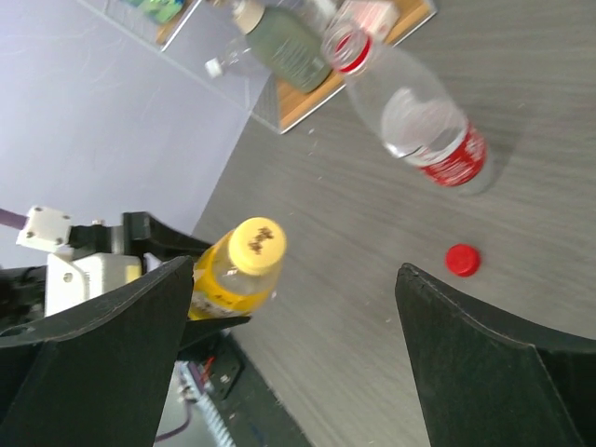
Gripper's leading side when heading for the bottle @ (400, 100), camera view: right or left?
right
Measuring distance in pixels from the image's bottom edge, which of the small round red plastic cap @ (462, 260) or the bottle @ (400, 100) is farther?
the bottle
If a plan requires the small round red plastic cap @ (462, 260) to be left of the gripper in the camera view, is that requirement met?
no
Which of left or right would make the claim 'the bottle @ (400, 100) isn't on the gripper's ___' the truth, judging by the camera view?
left
